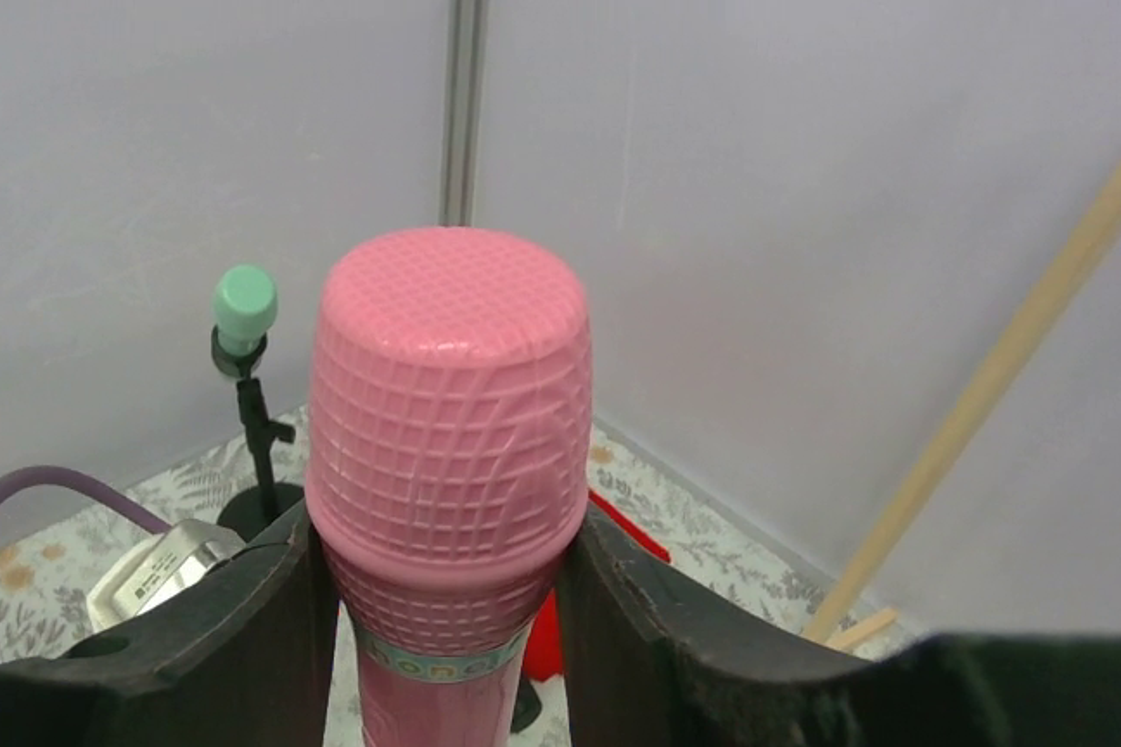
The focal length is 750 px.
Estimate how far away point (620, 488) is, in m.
0.822
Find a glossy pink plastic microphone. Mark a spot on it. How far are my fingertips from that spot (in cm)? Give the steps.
Where the fingertips would meet: pixel (447, 508), depth: about 14.9 cm
Glossy pink plastic microphone: pixel (452, 351), depth: about 8.7 cm
Forward = object depth - fingertip depth = 8.7 - 14.9 = -6.2 cm
Right of the fingertips: about 0.1 cm
Down from the fingertips: about -2.6 cm
Total distance = sqrt(forward^2 + right^2 + down^2) = sqrt((-6.2)^2 + 0.1^2 + (-2.6)^2) = 6.7 cm
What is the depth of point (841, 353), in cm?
65.0
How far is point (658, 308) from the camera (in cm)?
77.9
